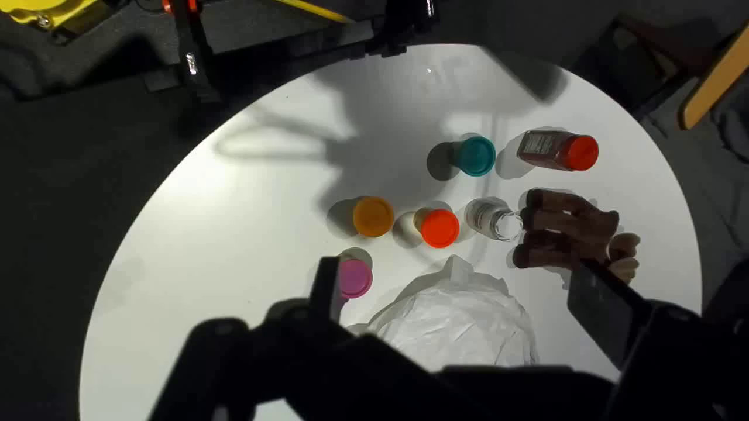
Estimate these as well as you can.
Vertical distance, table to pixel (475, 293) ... 64 mm
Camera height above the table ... 551 mm
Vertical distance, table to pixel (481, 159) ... 54 mm
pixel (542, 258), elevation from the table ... 28 mm
